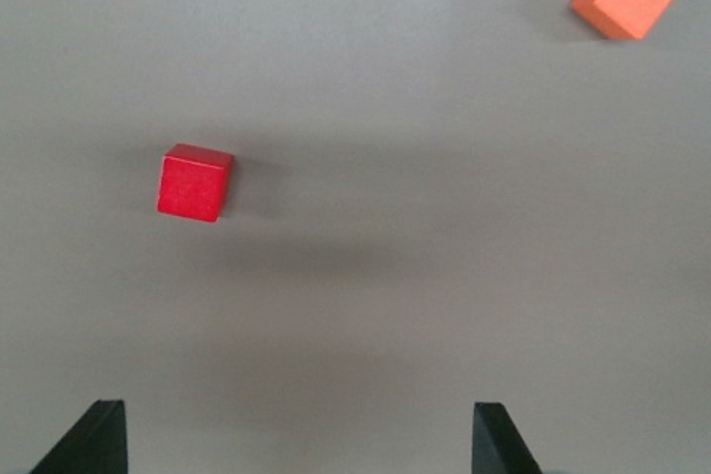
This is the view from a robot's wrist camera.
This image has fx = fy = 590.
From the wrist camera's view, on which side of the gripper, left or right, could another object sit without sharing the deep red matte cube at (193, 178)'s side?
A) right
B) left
A
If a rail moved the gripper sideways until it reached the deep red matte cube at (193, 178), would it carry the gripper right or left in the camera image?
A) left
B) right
A
